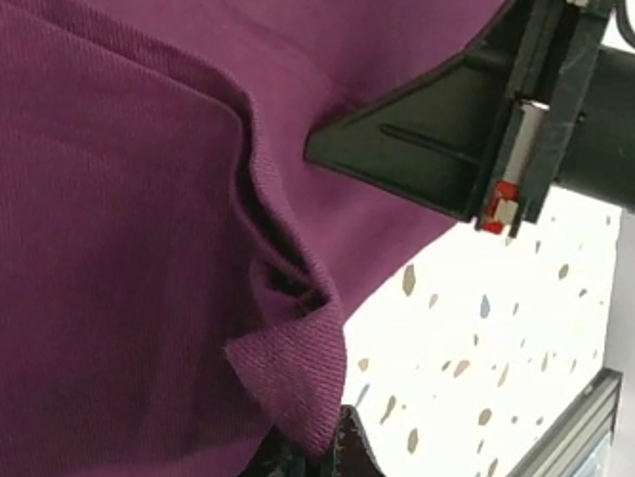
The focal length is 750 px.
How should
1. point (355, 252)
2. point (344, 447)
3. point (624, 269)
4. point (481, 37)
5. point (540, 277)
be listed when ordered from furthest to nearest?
point (624, 269), point (540, 277), point (355, 252), point (481, 37), point (344, 447)

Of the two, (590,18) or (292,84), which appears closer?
(590,18)

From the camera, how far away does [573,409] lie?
2.305 ft

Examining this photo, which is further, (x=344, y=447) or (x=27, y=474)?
(x=27, y=474)

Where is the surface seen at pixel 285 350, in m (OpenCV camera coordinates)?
(-0.005, 0.019, 0.125)

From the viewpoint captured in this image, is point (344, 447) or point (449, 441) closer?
point (344, 447)

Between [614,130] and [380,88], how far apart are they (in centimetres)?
12.6

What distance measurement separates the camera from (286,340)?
0.413ft

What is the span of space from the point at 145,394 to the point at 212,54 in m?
0.12

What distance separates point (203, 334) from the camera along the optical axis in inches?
9.94

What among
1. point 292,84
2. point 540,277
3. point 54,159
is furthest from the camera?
point 540,277

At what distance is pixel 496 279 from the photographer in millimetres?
503

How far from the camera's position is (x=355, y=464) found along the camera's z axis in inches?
4.10

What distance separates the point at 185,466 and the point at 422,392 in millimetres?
231

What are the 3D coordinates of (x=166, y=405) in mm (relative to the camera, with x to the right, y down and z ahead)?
(-52, 58, 256)

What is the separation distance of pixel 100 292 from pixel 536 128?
16.0cm

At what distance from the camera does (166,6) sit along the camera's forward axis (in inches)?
9.93

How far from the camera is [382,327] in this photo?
0.41m

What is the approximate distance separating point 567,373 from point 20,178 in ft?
1.84

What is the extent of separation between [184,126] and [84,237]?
0.05m

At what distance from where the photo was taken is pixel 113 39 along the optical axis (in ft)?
0.74

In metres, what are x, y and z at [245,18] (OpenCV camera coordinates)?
(-0.027, -0.082, 0.285)

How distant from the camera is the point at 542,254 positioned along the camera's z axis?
548 mm
